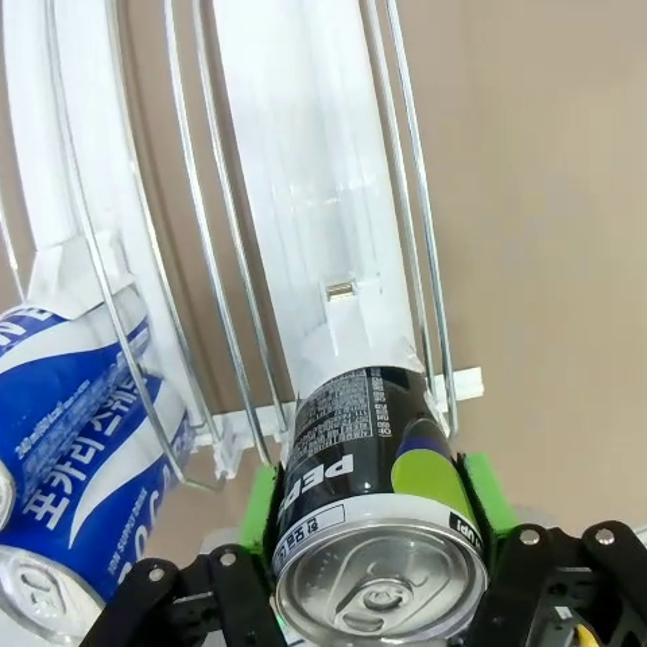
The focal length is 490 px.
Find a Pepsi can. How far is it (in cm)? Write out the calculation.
Location: (365, 430)
Edge pixels: (276, 506), (480, 506)
Span in the image = 480 - 276 = 204 px
Real span ≈ 5.4 cm
Distance from the camera = focal length * real span / span in the image = 490 * 5.4 / 204 = 13.0 cm
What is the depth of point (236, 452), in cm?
25.2
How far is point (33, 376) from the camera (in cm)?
12.8
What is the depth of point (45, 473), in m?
0.130
